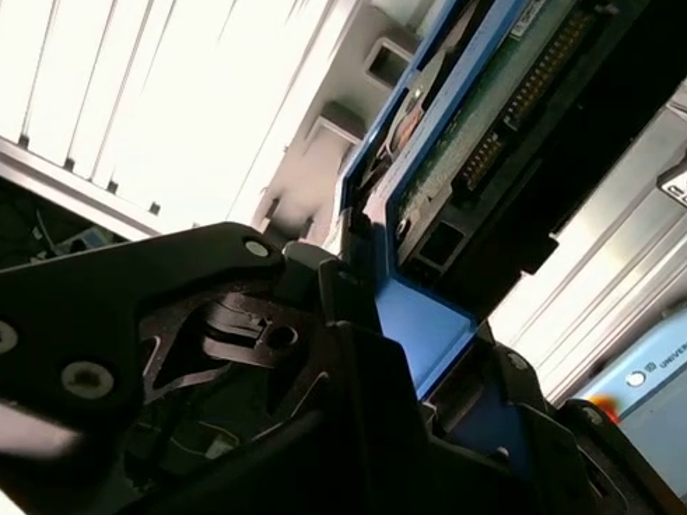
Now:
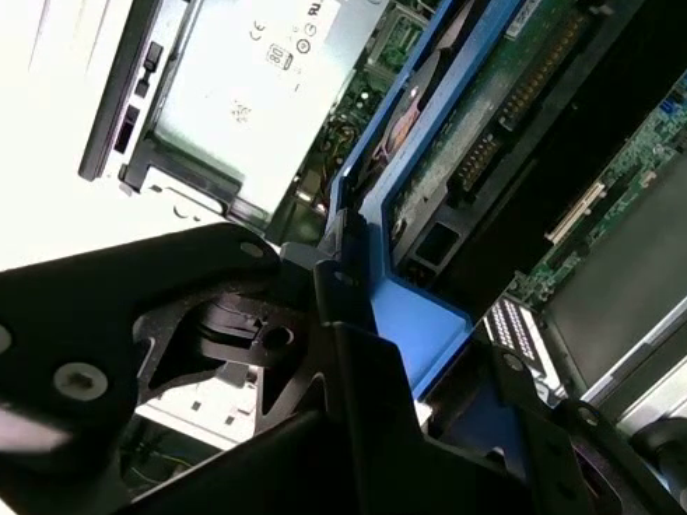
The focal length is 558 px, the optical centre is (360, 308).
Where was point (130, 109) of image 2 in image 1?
out of view
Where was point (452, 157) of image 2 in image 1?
moved
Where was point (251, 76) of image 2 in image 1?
out of view
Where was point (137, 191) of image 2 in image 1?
out of view
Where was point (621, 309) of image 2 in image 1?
out of view
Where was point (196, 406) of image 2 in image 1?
hidden
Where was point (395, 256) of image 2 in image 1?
moved
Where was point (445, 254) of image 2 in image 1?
moved
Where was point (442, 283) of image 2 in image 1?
moved
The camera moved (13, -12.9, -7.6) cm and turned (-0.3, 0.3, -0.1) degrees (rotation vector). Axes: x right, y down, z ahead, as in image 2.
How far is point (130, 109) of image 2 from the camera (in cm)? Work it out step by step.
Match in image 1: out of view, so can't triangulate
Depth ~ 27.8 cm
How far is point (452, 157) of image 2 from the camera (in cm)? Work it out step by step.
Match in image 1: it moved, so can't triangulate
Depth ~ 13.3 cm
